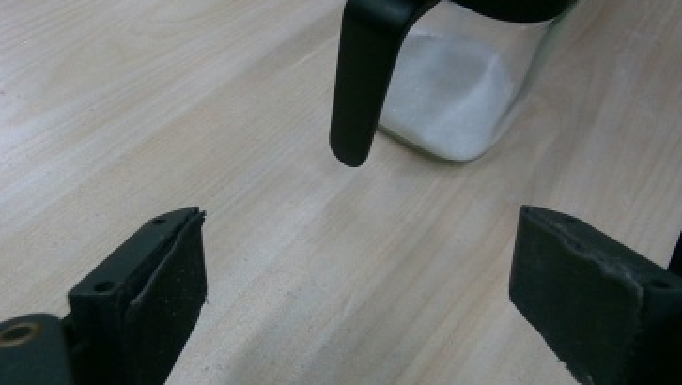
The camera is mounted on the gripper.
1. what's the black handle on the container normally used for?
holding and lifting the container
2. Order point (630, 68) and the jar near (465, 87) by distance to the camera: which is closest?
the jar near (465, 87)
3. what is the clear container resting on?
the clear container is resting on a light wood-grain surface.
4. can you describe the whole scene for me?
a clear container with a black handle and some white stuff inside stands on a pale wood-look surface. two dark gripper fingers reach in from the lower left and lower right, with nothing held between them. the rest of the surface in view is mostly empty.
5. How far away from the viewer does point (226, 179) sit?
approximately 16.0 cm
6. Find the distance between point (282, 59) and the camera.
approximately 20.4 cm
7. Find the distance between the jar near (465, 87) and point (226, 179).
approximately 10.3 cm
